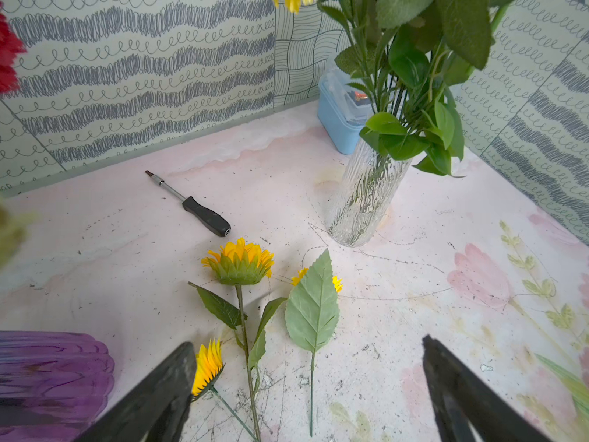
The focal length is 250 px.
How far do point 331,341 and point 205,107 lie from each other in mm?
459

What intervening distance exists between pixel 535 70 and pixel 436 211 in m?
0.336

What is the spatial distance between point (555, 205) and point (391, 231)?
0.427 m

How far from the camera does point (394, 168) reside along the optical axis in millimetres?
285

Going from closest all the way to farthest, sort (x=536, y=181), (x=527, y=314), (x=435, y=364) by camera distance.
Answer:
(x=435, y=364) < (x=527, y=314) < (x=536, y=181)

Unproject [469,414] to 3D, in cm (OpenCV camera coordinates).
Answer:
(5.0, 5.1, 6.8)

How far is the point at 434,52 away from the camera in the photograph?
0.696ft

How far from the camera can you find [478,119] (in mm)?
581

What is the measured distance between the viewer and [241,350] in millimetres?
321

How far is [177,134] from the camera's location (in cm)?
51.1

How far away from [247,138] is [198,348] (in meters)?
0.360

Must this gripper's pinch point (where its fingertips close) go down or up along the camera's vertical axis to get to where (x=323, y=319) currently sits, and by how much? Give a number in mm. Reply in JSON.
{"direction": "down", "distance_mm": 67}

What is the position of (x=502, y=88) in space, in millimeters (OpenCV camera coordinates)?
(462, -275, 514)

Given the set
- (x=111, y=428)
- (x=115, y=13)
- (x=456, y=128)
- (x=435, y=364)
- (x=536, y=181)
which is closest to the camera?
(x=111, y=428)

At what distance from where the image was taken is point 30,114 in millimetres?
370

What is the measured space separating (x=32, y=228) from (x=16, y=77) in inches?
7.37

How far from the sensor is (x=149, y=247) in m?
0.378

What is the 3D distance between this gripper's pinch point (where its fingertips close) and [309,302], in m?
0.221

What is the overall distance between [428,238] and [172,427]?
0.441 meters

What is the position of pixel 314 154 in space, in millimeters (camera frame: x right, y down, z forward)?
(42, -128, 505)

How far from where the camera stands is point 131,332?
12.65 inches

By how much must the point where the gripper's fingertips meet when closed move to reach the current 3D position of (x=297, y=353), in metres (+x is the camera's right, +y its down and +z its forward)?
(-0.001, 0.111, 0.227)

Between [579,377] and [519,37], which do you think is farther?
[519,37]

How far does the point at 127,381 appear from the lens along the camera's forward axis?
11.69 inches

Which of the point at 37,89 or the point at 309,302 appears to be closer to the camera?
the point at 309,302

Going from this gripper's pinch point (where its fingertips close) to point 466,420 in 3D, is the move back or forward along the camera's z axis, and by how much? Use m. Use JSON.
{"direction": "back", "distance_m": 0.020}

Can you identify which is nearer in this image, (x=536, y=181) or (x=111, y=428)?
(x=111, y=428)
